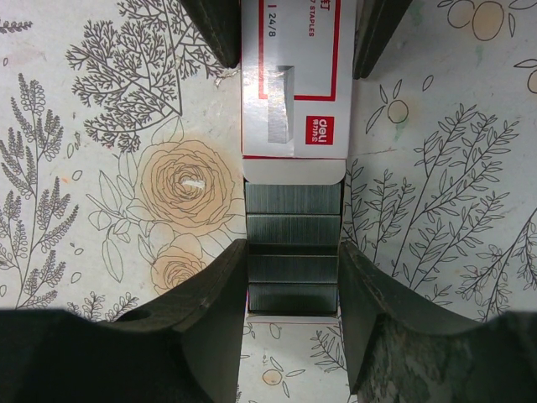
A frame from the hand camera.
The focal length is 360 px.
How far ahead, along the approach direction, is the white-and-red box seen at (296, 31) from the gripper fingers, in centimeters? Around 3.9cm to go.
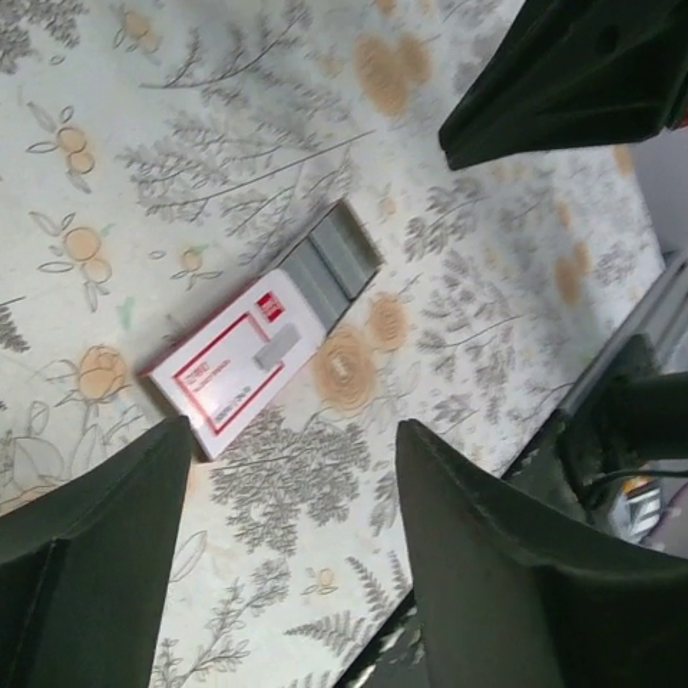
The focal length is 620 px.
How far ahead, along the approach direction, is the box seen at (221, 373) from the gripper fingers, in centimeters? Around 5.4cm to go.
